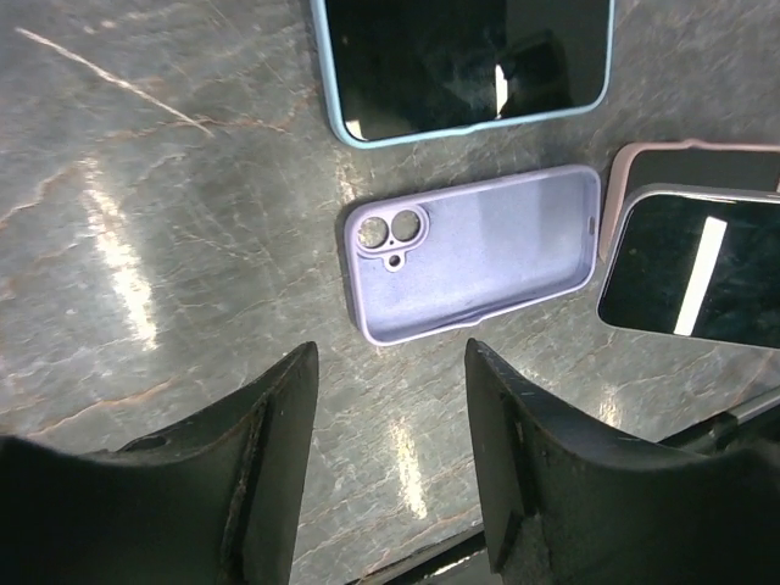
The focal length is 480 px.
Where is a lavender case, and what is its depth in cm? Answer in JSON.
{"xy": [500, 246], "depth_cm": 27.0}
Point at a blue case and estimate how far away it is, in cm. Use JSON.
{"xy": [399, 140], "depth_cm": 22.0}
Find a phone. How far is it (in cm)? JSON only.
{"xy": [695, 258], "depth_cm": 18.9}
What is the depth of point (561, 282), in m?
0.295
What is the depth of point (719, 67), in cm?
29.2
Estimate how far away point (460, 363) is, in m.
0.292
